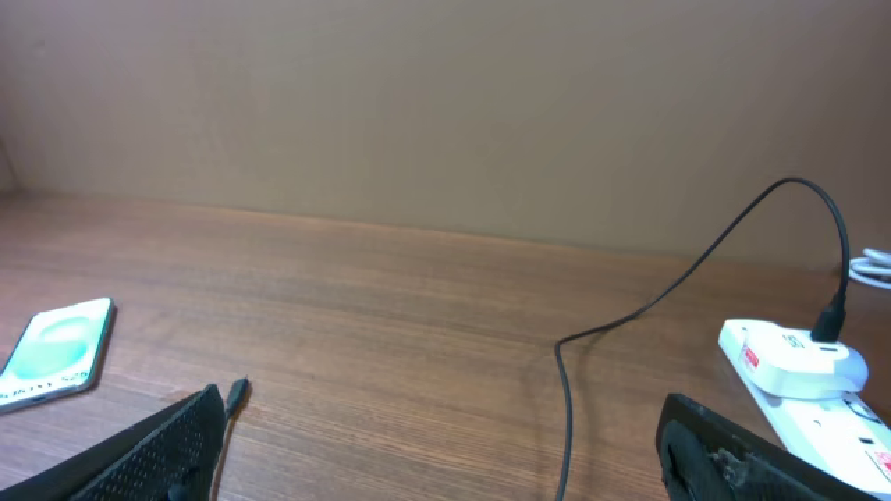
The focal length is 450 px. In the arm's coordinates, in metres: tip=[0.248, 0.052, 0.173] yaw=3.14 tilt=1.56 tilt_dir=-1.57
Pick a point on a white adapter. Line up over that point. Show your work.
White adapter: pixel (802, 377)
Spot straight below the gripper: below the image
Gap right in the image ≈ 0.247 m
Gap up in the image ≈ 0.169 m
Image right, in the arm's axes = (cos(yaw), sin(yaw)) = (cos(3.14), sin(3.14)) = (-1.000, 0.002)
Image up, in the arm's axes = (-sin(yaw), cos(yaw)) = (-0.002, -1.000)
Move = gap right · image right + gap up · image up = 0.247 · (-1.000, 0.002) + 0.169 · (-0.002, -1.000) = (-0.247, -0.169) m
New position = tip + move = (0.248, 0.052) + (-0.247, -0.169) = (0.001, -0.117) m
Distance to move = √((-0.247)² + (-0.169)²) = 0.299 m
Lined up already (within 0.02 m)? 0.299 ≥ 0.02, so no
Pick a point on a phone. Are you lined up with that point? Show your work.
Phone: pixel (53, 363)
Spot straight below the gripper: below the image
Gap right in the image ≈ -0.331 m
Gap up in the image ≈ 0.230 m
Image right, in the arm's axes = (cos(yaw), sin(yaw)) = (cos(3.14), sin(3.14)) = (-1.000, 0.002)
Image up, in the arm's axes = (-sin(yaw), cos(yaw)) = (-0.002, -1.000)
Move = gap right · image right + gap up · image up = -0.331 · (-1.000, 0.002) + 0.230 · (-0.002, -1.000) = (0.331, -0.231) m
New position = tip + move = (0.248, 0.052) + (0.331, -0.231) = (0.579, -0.179) m
Distance to move = √(0.331² + (-0.231)²) = 0.404 m
Lined up (within 0.02 m)? 0.404 ≥ 0.02, so no
